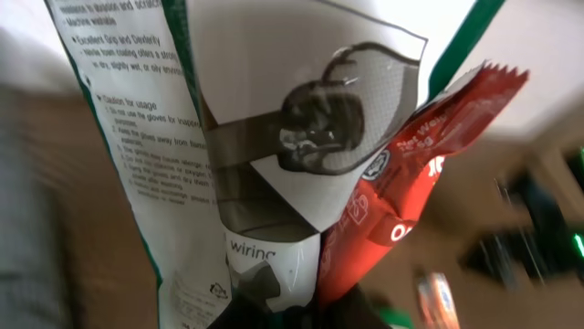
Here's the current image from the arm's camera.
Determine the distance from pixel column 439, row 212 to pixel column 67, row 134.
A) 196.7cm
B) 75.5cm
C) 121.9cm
B
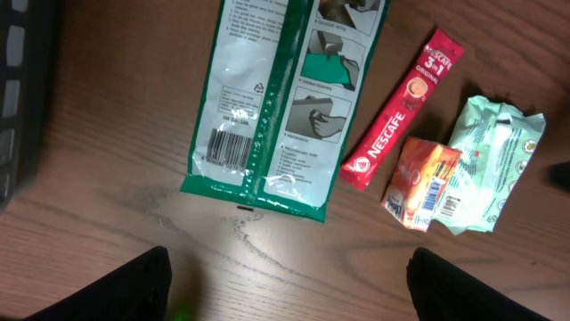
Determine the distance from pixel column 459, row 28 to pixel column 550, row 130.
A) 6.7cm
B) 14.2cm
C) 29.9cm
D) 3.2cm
B
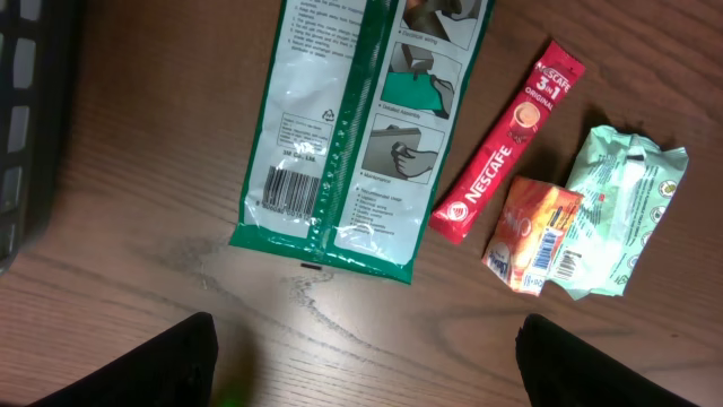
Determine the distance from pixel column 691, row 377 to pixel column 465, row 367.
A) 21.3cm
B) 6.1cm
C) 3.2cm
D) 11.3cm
A
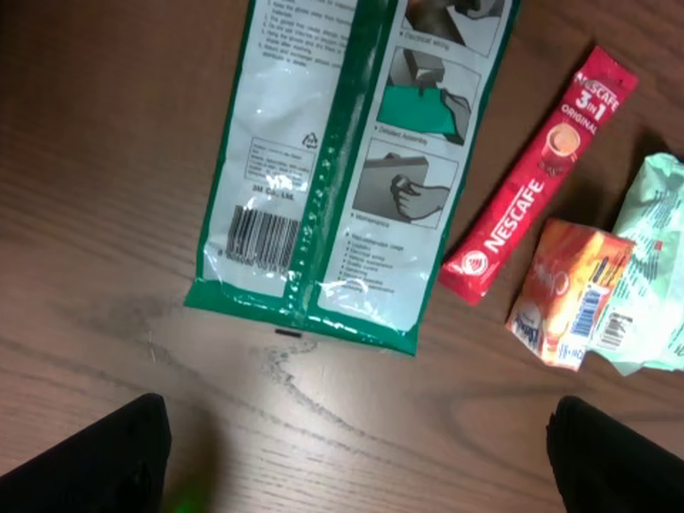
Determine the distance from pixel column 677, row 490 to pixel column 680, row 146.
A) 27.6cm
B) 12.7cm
A
